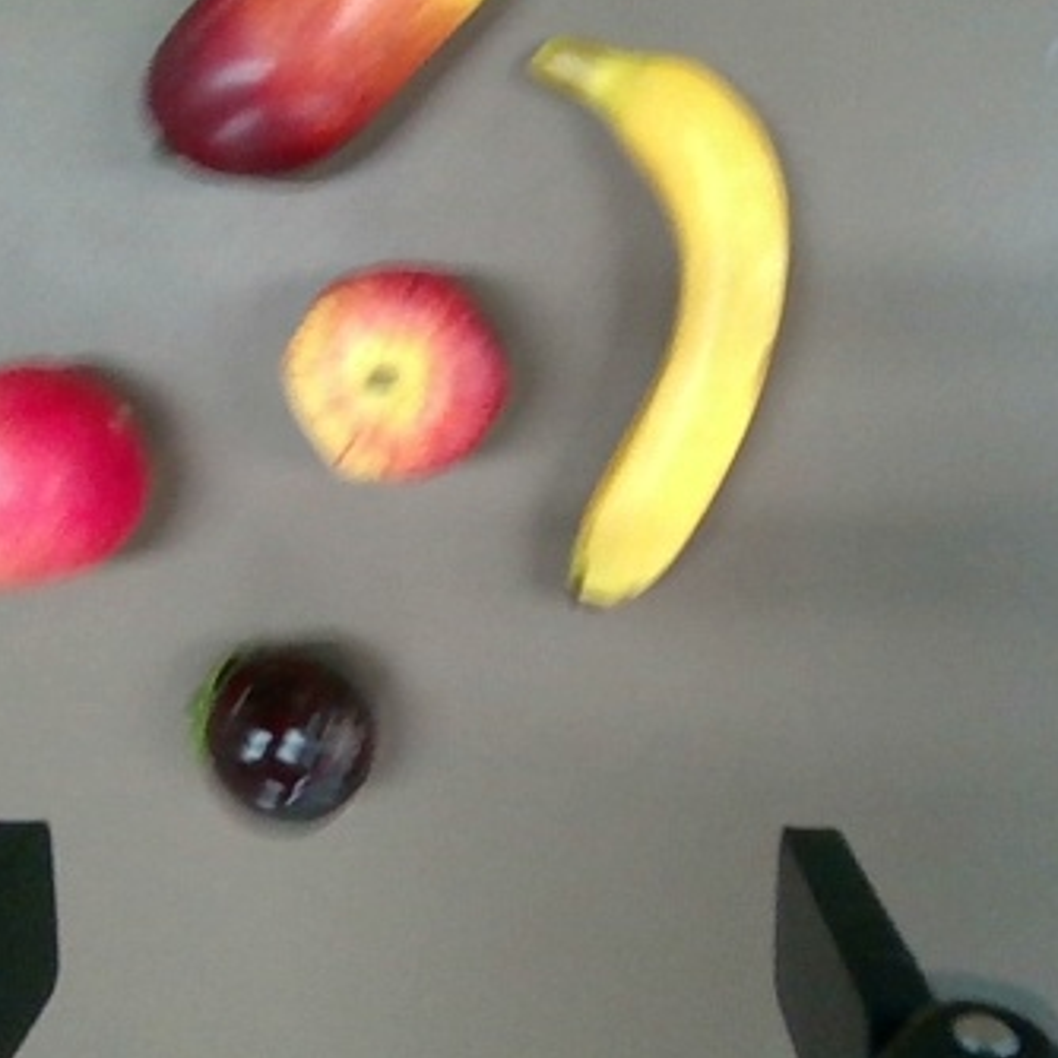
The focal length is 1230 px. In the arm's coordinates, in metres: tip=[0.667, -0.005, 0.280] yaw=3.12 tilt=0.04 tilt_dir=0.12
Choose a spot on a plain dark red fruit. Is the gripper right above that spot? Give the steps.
Plain dark red fruit: at (286, 730)
Where the gripper would land: (495, 523)
Offset right in the picture ≈ -0.069 m
Offset up in the picture ≈ -0.060 m
Picture right, in the arm's axes = (cos(yaw), sin(yaw)) = (cos(3.12), sin(3.12)) = (-1.000, 0.022)
Picture up, in the arm's axes = (-sin(yaw), cos(yaw)) = (-0.022, -1.000)
Move = offset right * picture right + offset up * picture up = -0.069 * (-1.000, 0.022) + (-0.060) * (-0.022, -1.000) = (0.070, 0.058) m
Target = tip + move = (0.667, -0.005) + (0.070, 0.058) = (0.737, 0.053) m
Length of the move = sqrt(0.070^2 + 0.058^2) = 0.091 m
Lined up (within 0.02 m)? 0.091 >= 0.02, so no
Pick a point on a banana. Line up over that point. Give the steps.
Banana: at (682, 125)
Where the gripper would land: (495, 523)
Offset right in the picture ≈ 0.063 m
Offset up in the picture ≈ 0.135 m
Picture right, in the arm's axes = (cos(yaw), sin(yaw)) = (cos(3.12), sin(3.12)) = (-1.000, 0.022)
Picture up, in the arm's axes = (-sin(yaw), cos(yaw)) = (-0.022, -1.000)
Move = offset right * picture right + offset up * picture up = 0.063 * (-1.000, 0.022) + 0.135 * (-0.022, -1.000) = (-0.066, -0.134) m
Target = tip + move = (0.667, -0.005) + (-0.066, -0.134) = (0.601, -0.139) m
Length of the move = sqrt((-0.066)^2 + (-0.134)^2) = 0.149 m
Lined up already (within 0.02 m)? 0.149 >= 0.02, so no
